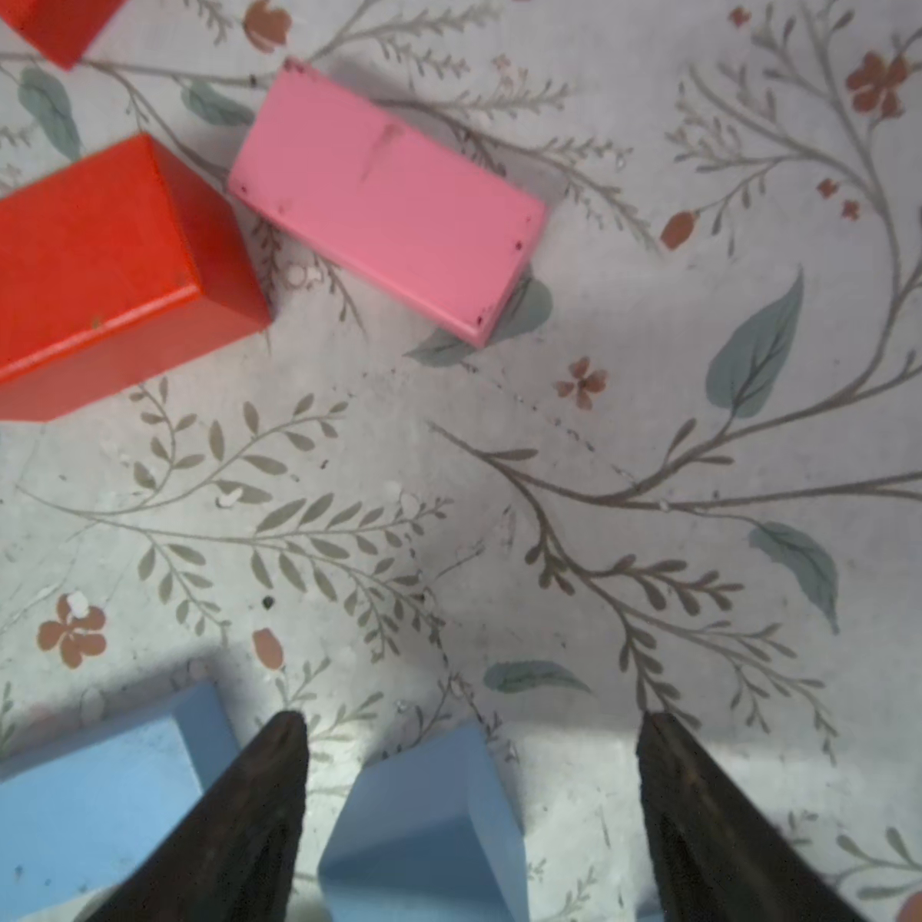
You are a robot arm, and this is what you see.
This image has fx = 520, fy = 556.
Give the lateral move that would center the gripper on the blue building block at [426, 850]. A rough figure will do.
Left 9mm
in the cam frame, jaws up or down toward the blue building block at [426, 850]
Down
